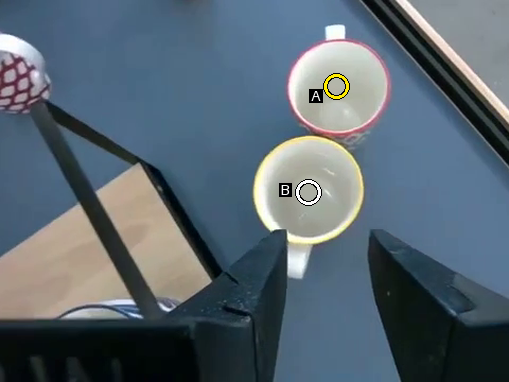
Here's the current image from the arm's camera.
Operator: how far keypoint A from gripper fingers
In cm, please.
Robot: 21.5 centimetres in a straight line.
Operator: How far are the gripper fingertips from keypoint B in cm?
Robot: That's about 25.4 centimetres.
